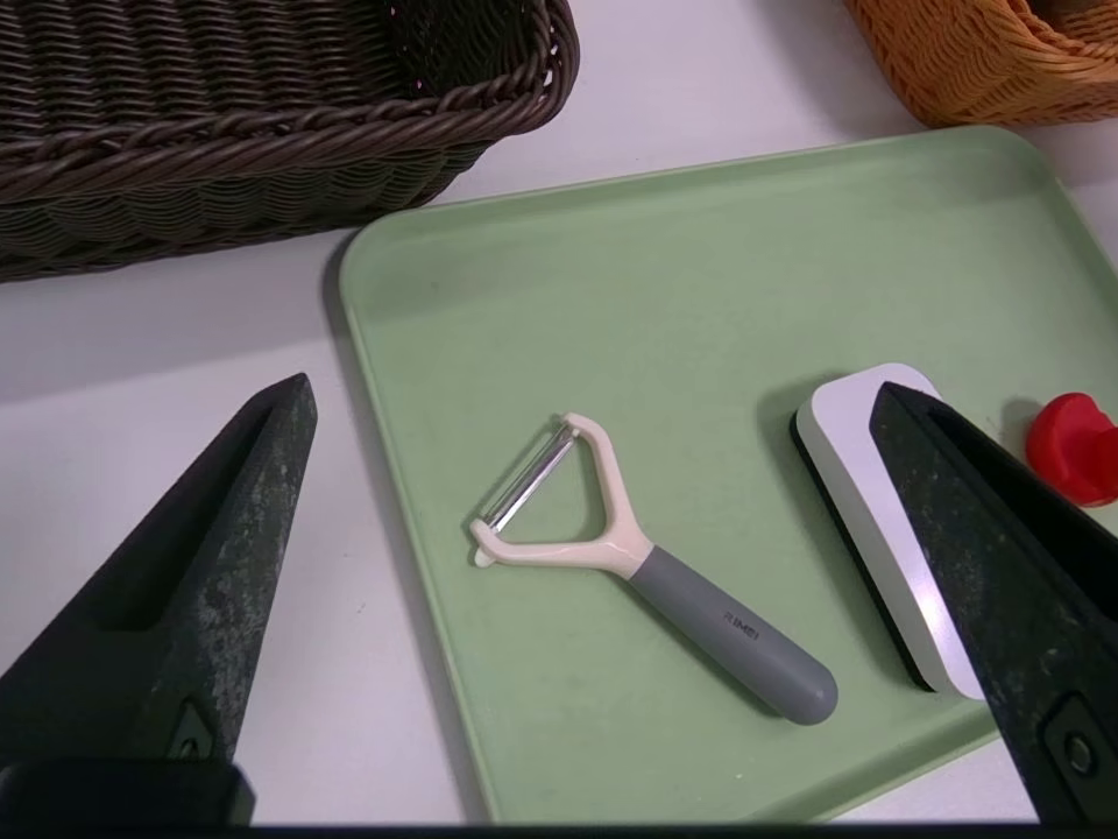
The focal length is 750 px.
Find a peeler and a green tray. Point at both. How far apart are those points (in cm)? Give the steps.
Peeler: pixel (737, 639), depth ~ 26.4 cm
Green tray: pixel (655, 301), depth ~ 33.2 cm
Gap in the image plane ~ 13.1 cm
Depth gap = 33.2 - 26.4 = 6.8 cm
Distance = sqrt(gap in the image plane**2 + depth gap**2) = sqrt(13.1**2 + 6.8**2) = 14.8 cm
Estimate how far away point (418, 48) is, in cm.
32.8
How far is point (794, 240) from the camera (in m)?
0.361
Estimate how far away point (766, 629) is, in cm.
26.7
